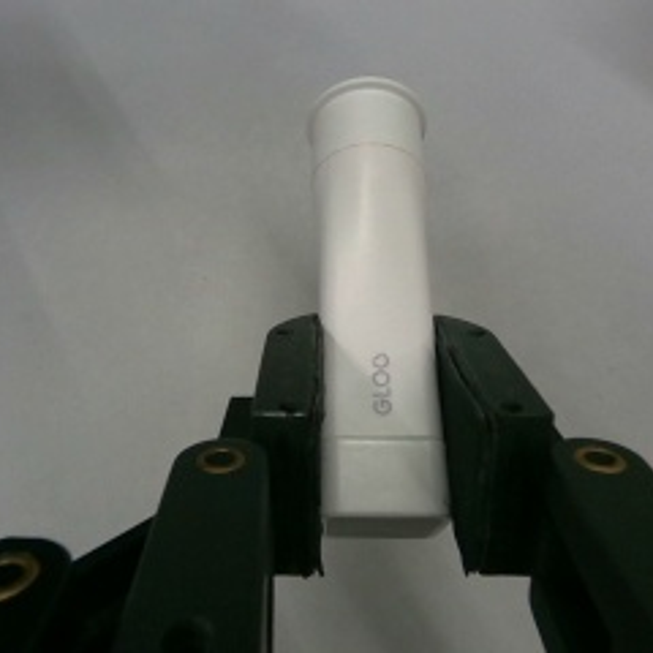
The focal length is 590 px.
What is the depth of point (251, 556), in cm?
5.3
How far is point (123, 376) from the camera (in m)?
0.154
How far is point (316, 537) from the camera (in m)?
0.073
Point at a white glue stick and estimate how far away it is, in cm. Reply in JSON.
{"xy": [374, 273], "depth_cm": 8.6}
